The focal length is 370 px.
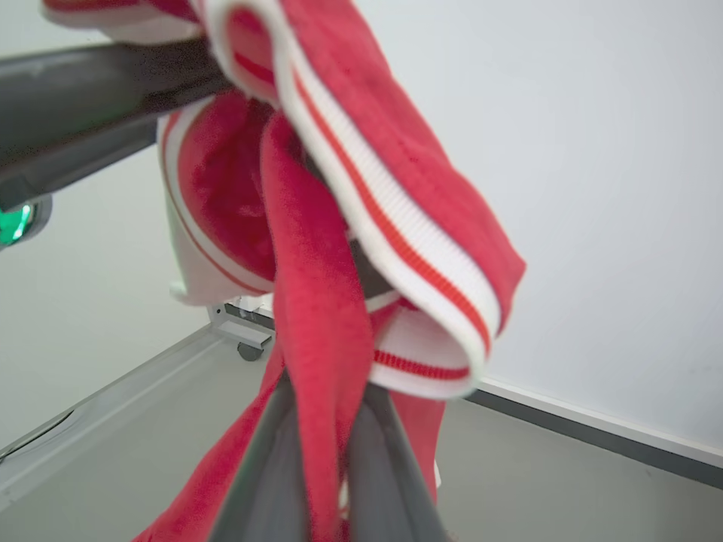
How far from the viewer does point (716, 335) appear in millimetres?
508

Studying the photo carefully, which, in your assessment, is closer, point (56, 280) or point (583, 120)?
point (583, 120)

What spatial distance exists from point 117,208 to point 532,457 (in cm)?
89.0

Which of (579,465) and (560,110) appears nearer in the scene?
(560,110)

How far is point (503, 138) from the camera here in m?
0.571

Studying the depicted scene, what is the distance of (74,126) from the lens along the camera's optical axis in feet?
0.233

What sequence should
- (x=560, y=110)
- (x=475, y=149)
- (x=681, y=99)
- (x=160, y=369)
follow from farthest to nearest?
(x=160, y=369) → (x=475, y=149) → (x=560, y=110) → (x=681, y=99)

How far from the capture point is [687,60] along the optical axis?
1.419 feet

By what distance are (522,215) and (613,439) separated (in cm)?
43.0

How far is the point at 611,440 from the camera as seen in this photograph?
0.638m

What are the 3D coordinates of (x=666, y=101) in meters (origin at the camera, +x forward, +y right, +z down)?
(0.456, 0.359, -0.200)

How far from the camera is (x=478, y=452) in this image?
2.117 ft

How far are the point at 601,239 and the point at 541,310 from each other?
146 mm

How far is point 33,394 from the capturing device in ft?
1.903

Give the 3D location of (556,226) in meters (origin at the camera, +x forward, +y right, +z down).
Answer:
(0.574, 0.291, -0.065)

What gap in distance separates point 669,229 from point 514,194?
20.2 centimetres

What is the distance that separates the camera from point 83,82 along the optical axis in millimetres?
70

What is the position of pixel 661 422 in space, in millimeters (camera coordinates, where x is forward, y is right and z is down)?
(586, 483, 244)

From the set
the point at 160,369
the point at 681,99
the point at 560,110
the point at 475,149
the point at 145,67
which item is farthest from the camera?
the point at 160,369

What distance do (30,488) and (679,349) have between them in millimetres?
1064

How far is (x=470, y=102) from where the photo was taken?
576mm

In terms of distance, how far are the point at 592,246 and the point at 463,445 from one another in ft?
1.315

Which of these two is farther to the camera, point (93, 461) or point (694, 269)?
point (93, 461)
